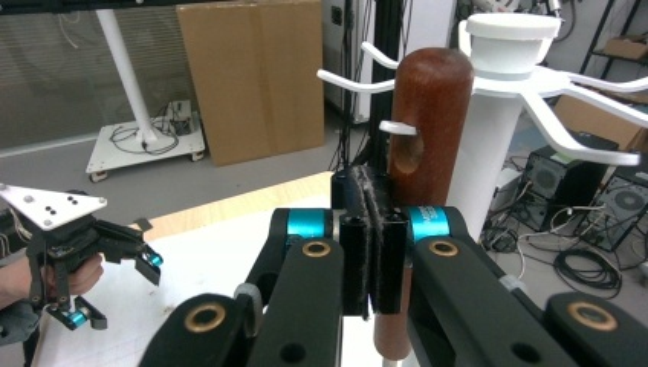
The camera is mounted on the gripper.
1. How distant is the spot at pixel (489, 181) from the grey-headed spatula @ (428, 115) (m)? Answer in a sentence.
The 3D distance between the grey-headed spatula @ (428, 115) and the spot at pixel (489, 181) comes to 0.06 metres.
2. Given the grey-headed spatula @ (428, 115) and the spot at pixel (517, 217), return the one closer to the camera. Answer in a sentence.
Comparing the grey-headed spatula @ (428, 115) with the spot at pixel (517, 217), the nearer to the camera is the grey-headed spatula @ (428, 115).
3. I need to know: is the spot at pixel (489, 181) over 0.09 metres from the camera?
Yes
4. the depth at the spot at pixel (558, 182) (m)? Answer in a sentence.
The spot at pixel (558, 182) appears at a camera distance of 1.37 metres.
5. With the spot at pixel (190, 308) as zero, what's the depth of the spot at pixel (205, 81) (m)? Answer in a sentence.
The depth of the spot at pixel (205, 81) exceeds that of the spot at pixel (190, 308) by 1.71 metres.
6. Can you tell how far the spot at pixel (265, 136) is from the camera (m)? Answer in a sentence.
Seen from the camera, the spot at pixel (265, 136) lies at a depth of 2.06 metres.
